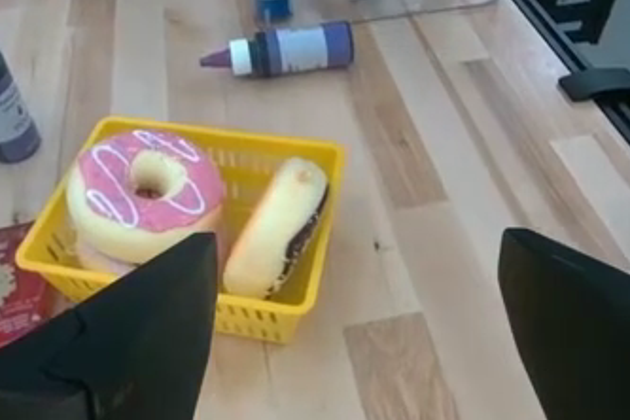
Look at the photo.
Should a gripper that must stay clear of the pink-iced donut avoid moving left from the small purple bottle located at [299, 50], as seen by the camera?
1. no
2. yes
2
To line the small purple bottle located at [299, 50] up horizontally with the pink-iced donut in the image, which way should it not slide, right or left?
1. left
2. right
2
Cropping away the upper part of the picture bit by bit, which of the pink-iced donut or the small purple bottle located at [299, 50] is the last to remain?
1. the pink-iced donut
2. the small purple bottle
1
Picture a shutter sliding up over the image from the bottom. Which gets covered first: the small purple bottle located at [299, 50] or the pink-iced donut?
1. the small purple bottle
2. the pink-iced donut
2
